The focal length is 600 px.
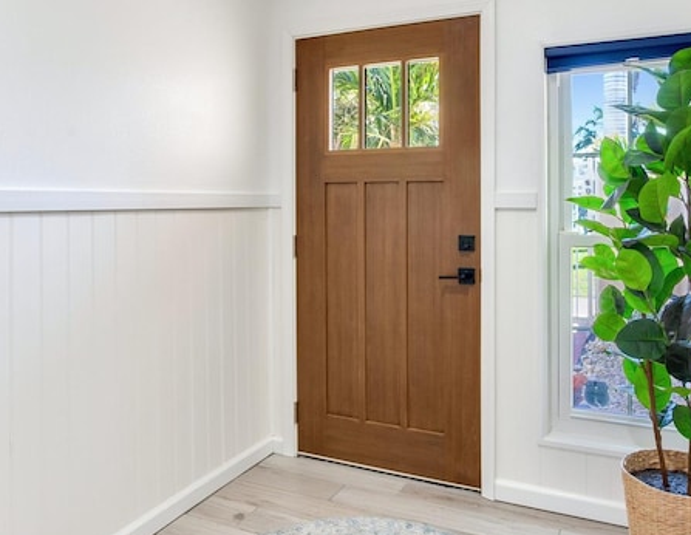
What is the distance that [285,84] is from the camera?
294 centimetres

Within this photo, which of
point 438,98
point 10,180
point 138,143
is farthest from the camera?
point 438,98

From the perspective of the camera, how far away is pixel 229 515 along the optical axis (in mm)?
2476

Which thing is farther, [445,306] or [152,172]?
[445,306]

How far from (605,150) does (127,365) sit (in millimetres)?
1851

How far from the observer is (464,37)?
2556 mm

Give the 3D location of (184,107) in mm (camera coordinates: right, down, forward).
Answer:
(-667, -664, 2430)

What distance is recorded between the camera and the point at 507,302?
2.58 meters

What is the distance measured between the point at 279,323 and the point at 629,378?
1.63 meters

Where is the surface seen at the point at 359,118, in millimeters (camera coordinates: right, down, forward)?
(66, -715, 2817)

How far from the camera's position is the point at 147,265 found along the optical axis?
7.44 ft

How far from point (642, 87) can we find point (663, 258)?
0.78m

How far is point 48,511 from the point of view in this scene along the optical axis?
6.38 ft

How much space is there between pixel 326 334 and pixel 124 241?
1.16m

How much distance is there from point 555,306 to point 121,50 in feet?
6.59

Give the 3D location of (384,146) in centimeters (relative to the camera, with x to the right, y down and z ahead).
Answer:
(18, -57, 278)

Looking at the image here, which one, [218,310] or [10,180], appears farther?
[218,310]

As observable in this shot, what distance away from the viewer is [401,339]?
281cm

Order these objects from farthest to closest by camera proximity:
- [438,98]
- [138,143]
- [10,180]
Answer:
1. [438,98]
2. [138,143]
3. [10,180]

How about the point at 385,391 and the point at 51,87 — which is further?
the point at 385,391

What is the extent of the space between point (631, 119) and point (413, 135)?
902mm

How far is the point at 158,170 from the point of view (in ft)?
7.57

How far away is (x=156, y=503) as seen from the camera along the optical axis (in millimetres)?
2371
